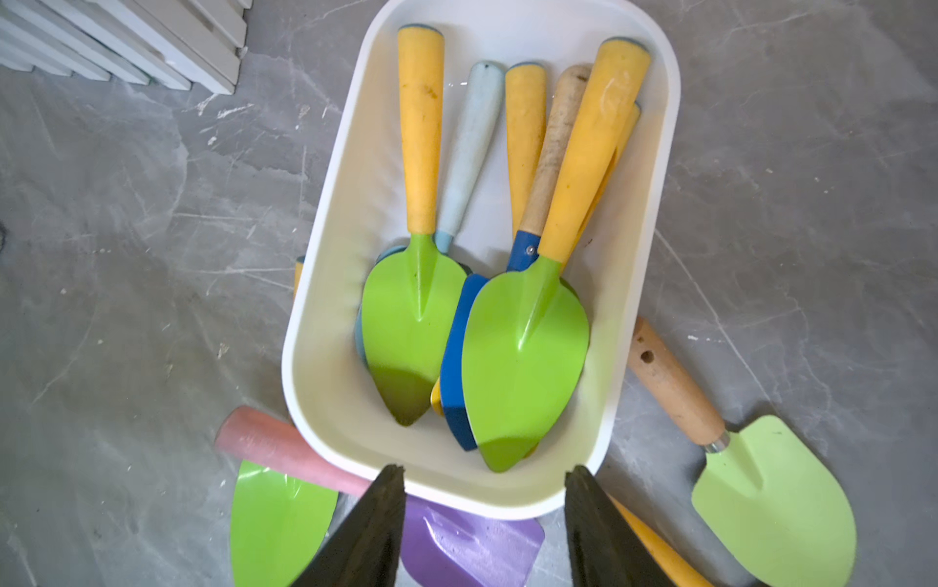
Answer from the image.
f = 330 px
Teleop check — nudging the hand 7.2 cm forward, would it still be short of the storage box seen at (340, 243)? Yes.
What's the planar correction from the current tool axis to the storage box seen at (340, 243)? Left by 7.8 cm and up by 2.8 cm.
